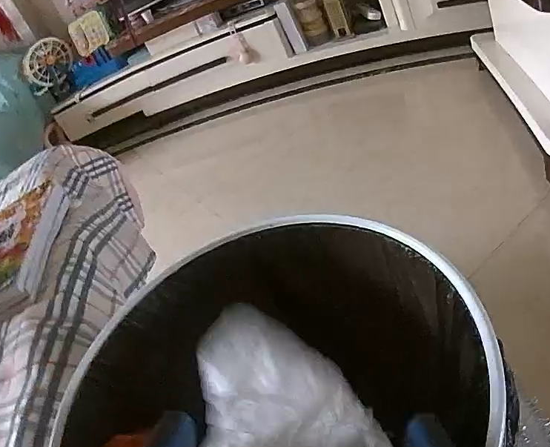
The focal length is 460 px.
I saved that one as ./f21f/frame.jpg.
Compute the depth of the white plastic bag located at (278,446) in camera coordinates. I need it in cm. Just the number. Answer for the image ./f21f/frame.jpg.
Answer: 16.8
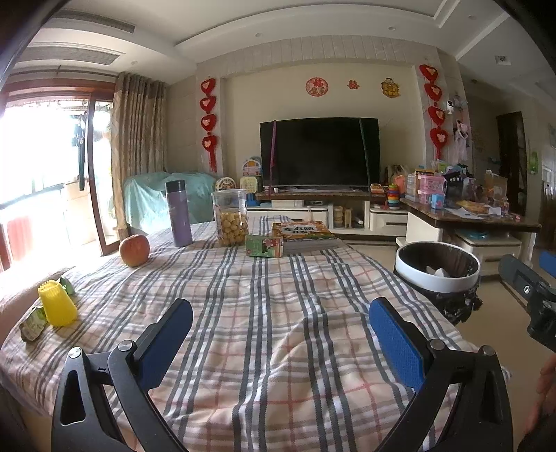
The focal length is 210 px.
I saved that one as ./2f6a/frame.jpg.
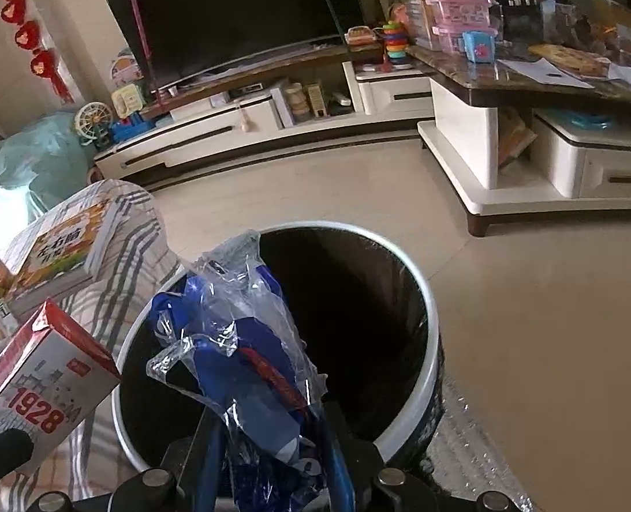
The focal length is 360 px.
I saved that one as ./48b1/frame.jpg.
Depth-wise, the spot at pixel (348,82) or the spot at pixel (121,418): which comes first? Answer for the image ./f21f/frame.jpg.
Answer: spot at pixel (121,418)
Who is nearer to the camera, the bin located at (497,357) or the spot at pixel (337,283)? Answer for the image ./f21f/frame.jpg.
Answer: bin located at (497,357)
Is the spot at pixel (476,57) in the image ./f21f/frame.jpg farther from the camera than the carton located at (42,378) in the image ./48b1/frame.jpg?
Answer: Yes.
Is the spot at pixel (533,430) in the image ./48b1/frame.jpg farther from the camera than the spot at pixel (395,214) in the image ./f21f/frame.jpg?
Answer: No.
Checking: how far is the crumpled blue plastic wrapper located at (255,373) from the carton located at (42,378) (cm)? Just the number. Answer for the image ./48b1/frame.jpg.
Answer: 10.4
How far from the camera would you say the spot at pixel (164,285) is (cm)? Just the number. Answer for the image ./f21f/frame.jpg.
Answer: 23.2
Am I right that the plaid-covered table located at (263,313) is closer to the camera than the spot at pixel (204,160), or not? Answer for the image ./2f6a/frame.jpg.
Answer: Yes.
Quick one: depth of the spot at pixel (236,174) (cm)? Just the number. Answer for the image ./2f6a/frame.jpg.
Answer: 239.0
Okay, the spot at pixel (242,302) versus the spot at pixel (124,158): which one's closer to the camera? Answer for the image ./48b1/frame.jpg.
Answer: spot at pixel (242,302)
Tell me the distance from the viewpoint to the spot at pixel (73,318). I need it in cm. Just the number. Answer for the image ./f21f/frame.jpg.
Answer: 30.0
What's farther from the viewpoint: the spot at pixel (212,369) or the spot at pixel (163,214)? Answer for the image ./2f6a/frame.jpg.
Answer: spot at pixel (163,214)
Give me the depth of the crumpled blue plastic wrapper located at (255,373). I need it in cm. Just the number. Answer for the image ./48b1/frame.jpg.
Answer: 9.6
